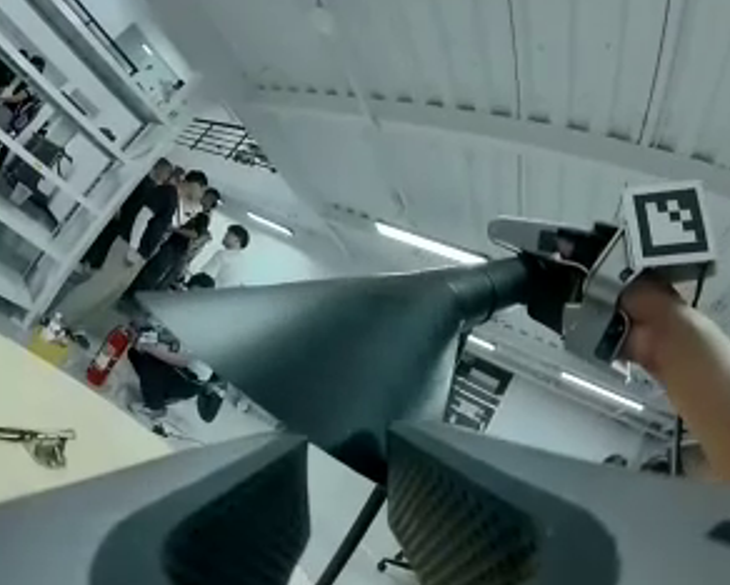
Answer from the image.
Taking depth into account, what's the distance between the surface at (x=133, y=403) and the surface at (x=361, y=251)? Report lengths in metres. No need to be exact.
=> 3.7
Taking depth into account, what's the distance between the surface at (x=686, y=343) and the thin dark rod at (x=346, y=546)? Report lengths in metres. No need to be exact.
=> 0.3
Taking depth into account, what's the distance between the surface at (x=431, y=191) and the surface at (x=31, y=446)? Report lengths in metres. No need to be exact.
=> 3.6
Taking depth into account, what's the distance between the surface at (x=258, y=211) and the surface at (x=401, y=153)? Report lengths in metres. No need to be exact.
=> 3.3
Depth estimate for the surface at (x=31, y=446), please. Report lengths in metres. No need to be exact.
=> 0.4
